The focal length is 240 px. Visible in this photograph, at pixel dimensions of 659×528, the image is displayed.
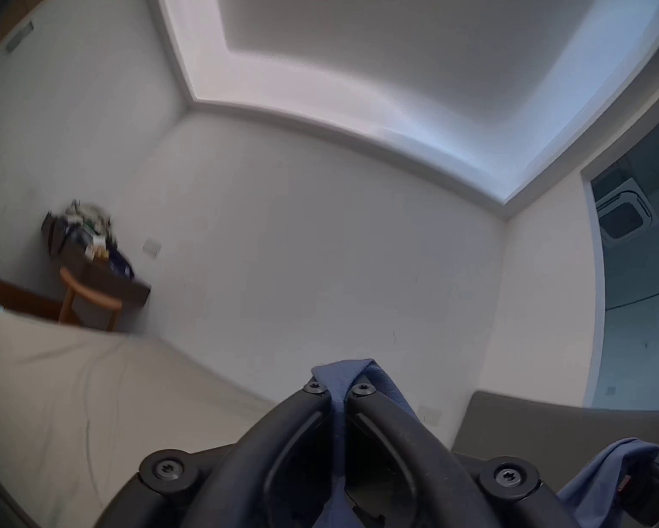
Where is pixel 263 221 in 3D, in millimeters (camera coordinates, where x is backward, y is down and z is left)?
(-1652, -298, 467)

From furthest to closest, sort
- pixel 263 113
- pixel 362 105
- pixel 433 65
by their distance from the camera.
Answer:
pixel 263 113
pixel 362 105
pixel 433 65

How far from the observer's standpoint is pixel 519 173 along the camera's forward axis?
1.448 meters

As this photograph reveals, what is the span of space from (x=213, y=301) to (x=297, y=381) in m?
0.726

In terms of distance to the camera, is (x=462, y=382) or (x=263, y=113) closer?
(x=462, y=382)

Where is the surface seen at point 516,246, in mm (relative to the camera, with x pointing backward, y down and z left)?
(-1496, -137, -1434)

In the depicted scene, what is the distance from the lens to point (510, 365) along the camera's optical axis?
1.114 meters

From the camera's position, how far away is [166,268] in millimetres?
1509

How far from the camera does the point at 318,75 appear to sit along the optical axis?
56.42 inches

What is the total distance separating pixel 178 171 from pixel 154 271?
932 millimetres

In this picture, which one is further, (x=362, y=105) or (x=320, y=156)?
(x=320, y=156)

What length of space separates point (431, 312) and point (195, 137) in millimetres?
2580

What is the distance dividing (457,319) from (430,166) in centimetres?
118.2

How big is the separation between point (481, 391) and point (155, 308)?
2245 millimetres

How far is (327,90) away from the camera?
1537 millimetres

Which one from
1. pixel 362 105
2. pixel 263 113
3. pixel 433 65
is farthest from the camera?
pixel 263 113

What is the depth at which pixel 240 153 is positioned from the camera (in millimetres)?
1879

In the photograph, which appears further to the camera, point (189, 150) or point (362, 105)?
point (189, 150)

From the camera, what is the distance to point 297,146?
6.273ft

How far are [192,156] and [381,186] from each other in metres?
1.712

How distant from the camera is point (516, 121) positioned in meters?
1.102

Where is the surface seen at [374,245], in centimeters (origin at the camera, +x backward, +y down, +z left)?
(-161.0, -12.4, -30.5)

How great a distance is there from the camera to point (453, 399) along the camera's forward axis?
125.3 cm
